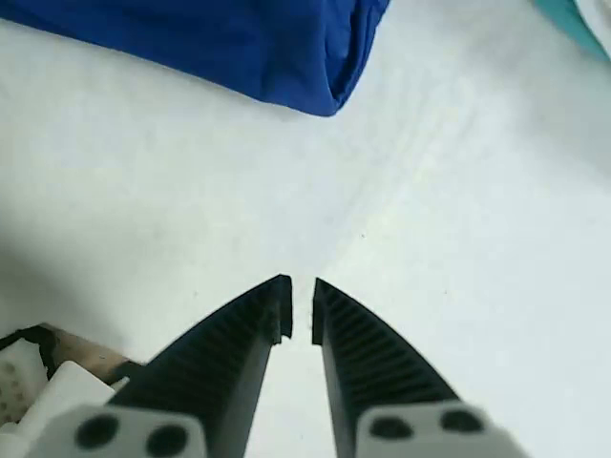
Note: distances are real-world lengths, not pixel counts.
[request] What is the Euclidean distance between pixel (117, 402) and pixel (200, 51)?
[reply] 5.3 inches.
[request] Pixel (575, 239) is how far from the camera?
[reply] 8.5 inches.
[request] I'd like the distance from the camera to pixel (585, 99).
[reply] 7.4 inches.
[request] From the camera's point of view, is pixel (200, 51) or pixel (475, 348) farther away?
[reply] Pixel (475, 348).
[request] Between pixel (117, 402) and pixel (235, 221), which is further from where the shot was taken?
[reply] Pixel (235, 221).
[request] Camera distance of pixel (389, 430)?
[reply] 3.0 inches.
